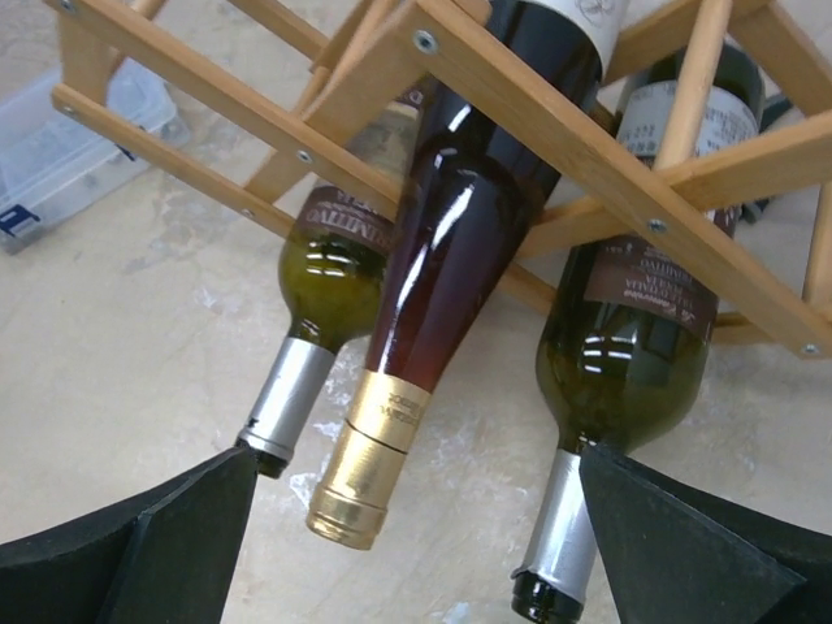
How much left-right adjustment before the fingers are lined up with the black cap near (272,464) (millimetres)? Roughly 71 mm to the left for the black cap near (272,464).
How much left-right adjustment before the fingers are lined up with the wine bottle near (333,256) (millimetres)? Roughly 43 mm to the left for the wine bottle near (333,256).
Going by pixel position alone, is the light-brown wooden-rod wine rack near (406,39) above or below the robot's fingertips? The light-brown wooden-rod wine rack near (406,39) appears above the robot's fingertips in the image.
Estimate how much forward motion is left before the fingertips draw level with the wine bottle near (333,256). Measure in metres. The wine bottle near (333,256): 0.150 m.
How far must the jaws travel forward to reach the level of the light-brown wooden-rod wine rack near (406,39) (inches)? Roughly 3.7 in.
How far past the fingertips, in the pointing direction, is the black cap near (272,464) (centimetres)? 7.2 cm forward.
